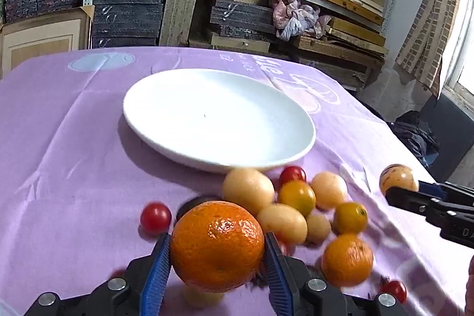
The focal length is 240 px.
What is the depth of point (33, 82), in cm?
37.4
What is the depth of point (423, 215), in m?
0.147
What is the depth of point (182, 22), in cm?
116.4
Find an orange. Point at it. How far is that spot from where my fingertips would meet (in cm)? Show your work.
Where the fingertips would meet: at (217, 239), depth ≈ 13.1 cm
Orange: at (217, 243), depth ≈ 10.0 cm
Forward = object depth − fingertip depth = 10.0 − 13.1 = -3.1 cm
Right of the fingertips ≈ 0.0 cm
Down from the fingertips ≈ -0.6 cm
Total distance = √(forward² + right² + down²) = √((-3.1)² + 0.0² + (-0.6)²) = 3.2 cm
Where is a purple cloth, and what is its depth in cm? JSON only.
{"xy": [30, 200], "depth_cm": 18.9}
